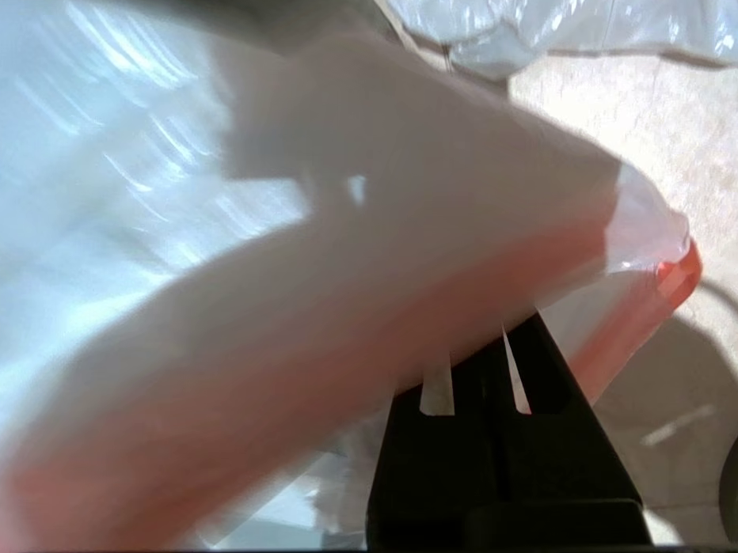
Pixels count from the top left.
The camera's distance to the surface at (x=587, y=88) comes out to 34.4 centimeters.
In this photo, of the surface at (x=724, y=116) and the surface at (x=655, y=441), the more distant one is the surface at (x=655, y=441).
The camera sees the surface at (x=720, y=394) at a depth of 36.3 centimeters.
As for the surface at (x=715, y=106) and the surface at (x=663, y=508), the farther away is the surface at (x=663, y=508).
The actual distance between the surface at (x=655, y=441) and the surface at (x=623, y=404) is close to 4.1 centimeters.
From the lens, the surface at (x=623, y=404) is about 38.3 centimeters away.
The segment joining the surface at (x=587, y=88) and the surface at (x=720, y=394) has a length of 25.1 centimeters.
